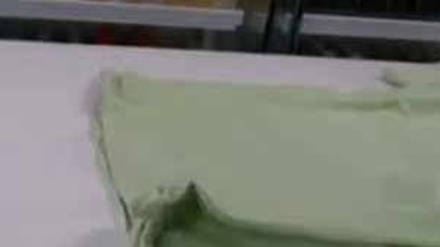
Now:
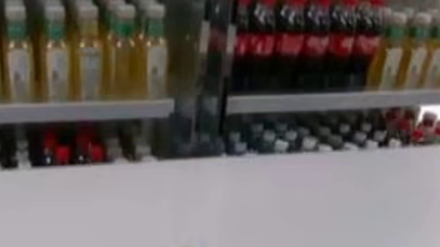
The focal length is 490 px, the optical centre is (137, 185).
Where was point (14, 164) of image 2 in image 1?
hidden
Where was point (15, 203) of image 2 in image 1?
[65, 71]
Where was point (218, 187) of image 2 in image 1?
[292, 81]
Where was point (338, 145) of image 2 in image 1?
hidden
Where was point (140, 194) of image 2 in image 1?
[203, 78]
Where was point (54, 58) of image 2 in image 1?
out of view
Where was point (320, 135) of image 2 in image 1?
hidden
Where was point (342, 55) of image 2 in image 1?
out of view
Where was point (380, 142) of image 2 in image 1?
out of view
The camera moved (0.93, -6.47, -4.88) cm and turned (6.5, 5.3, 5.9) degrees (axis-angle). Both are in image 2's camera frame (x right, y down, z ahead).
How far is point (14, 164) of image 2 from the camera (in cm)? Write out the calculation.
Same point in image 1: hidden, so can't triangulate
Estimated depth ≈ 113.3 cm
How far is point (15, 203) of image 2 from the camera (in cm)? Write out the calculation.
Same point in image 1: (65, 71)
Lens distortion: small
With the camera's turn undone = (65, 71) rotated by (-6.5, -5.3, -5.9) degrees = (11, 137)
Parallax in y = 137 - 203 = -66 px
Pixels from centre = 137 - 185 = -48 px
Depth = (focal length × move down - pixels from centre × move ahead) / parallax = (490 × (-6.47) - (-48) × (-4.88)) / (-66) = (-3170.3 - 234.24) / (-66) = -3404.54 / (-66) = 51.6 cm
